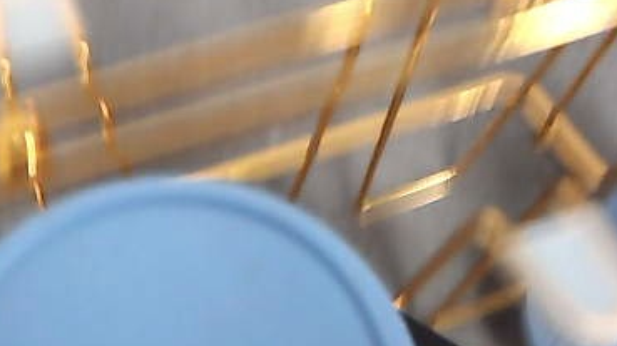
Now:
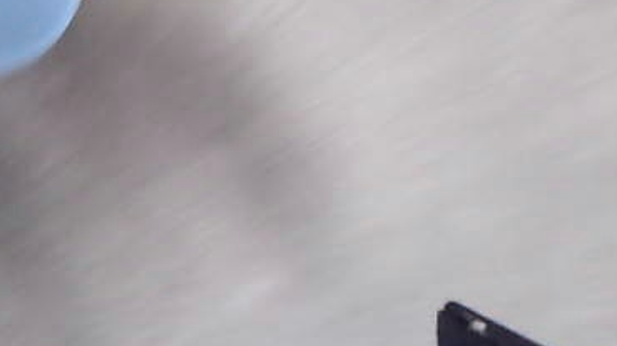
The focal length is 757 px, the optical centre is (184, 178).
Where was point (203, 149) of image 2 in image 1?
out of view
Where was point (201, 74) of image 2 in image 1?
out of view
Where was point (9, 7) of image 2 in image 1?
out of view
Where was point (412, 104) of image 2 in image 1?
out of view
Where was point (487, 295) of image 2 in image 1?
out of view
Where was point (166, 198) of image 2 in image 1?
out of view
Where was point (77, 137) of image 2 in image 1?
out of view
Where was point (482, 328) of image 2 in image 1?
on the gripper
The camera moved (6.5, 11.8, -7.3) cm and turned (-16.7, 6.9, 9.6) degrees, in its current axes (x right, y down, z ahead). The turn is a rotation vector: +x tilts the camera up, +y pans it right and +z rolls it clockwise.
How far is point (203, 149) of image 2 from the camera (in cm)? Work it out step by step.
In image 1: out of view, so can't triangulate
Depth ~ 34.2 cm
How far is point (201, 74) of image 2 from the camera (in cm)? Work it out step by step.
In image 1: out of view, so can't triangulate
Depth ~ 34.9 cm
